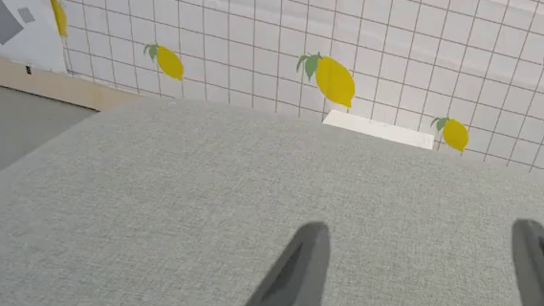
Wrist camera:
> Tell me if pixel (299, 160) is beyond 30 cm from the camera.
Yep.
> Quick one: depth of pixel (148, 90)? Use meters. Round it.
1.12 m.
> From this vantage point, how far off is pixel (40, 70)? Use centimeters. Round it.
119 cm.
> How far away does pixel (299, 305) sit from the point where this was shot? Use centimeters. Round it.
9 cm.
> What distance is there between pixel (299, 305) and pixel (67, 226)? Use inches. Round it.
10 in.
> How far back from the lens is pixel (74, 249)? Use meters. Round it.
0.29 m.
